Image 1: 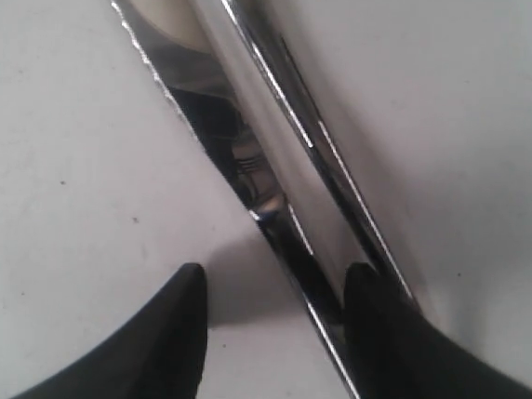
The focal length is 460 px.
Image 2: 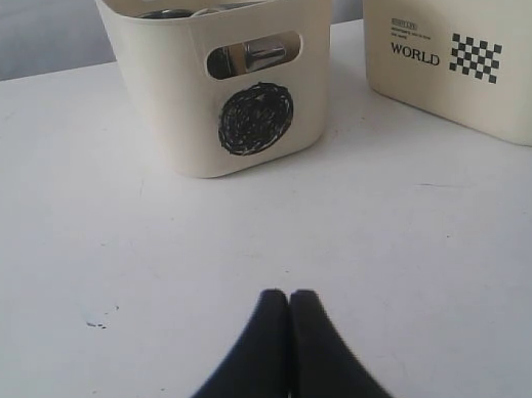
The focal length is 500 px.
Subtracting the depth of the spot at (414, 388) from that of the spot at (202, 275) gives eight centimetres.
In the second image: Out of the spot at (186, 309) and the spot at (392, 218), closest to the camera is the spot at (186, 309).
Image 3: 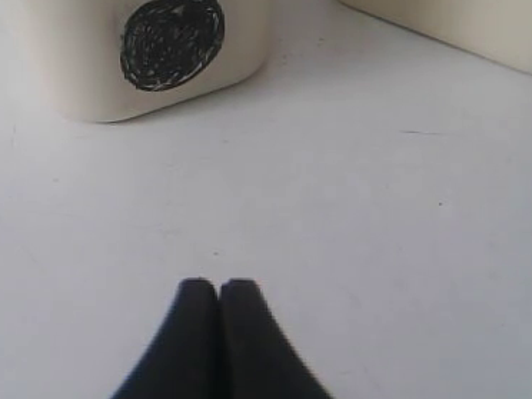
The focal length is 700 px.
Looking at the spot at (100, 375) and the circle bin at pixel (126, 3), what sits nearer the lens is the spot at (100, 375).
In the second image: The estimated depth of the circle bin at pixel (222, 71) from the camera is thirty-eight centimetres.
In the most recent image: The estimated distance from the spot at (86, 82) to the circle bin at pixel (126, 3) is six centimetres.
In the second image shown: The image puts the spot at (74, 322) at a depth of thirty-two centimetres.
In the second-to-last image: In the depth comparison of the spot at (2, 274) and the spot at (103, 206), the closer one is the spot at (2, 274).
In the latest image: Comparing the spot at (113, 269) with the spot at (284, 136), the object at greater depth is the spot at (284, 136).
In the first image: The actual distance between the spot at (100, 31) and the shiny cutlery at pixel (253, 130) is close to five centimetres.
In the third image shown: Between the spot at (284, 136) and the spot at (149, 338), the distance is sixteen centimetres.
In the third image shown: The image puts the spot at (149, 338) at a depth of thirty centimetres.
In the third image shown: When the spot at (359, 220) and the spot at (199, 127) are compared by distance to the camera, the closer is the spot at (359, 220).
